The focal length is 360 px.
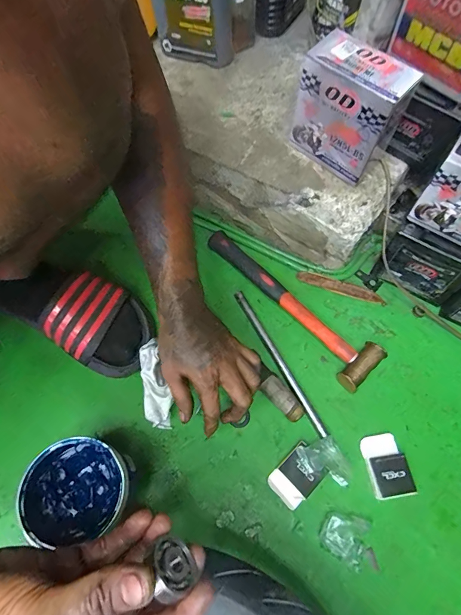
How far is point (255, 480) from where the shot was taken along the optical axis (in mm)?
449

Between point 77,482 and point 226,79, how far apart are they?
2.133ft

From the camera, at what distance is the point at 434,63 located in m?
0.414

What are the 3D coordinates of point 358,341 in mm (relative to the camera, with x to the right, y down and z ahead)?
(184, 49, 517)

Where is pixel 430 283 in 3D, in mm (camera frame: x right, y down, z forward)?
(291, -34, 522)

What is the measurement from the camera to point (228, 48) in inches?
23.71

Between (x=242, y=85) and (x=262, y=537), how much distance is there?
26.55 inches

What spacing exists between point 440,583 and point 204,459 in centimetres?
30.3

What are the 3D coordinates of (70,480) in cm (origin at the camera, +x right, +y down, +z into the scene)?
(-17.9, 19.3, 40.0)

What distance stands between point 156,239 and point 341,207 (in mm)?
272

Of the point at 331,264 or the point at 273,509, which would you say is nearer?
the point at 273,509

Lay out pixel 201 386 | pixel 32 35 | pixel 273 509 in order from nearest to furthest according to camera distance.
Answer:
pixel 32 35 < pixel 201 386 < pixel 273 509

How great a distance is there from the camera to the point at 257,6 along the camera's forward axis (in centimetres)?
63.6

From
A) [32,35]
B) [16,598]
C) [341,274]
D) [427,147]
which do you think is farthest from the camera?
[341,274]

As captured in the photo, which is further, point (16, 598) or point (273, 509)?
point (273, 509)

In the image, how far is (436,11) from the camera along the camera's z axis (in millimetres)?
385

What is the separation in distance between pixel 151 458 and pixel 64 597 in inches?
10.77

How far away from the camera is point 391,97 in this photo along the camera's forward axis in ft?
1.277

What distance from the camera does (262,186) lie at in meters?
0.522

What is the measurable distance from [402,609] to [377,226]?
0.502 metres

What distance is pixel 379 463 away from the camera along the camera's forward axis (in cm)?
44.4

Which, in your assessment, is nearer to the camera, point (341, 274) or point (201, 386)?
point (201, 386)

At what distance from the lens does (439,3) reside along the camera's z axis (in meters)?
0.378
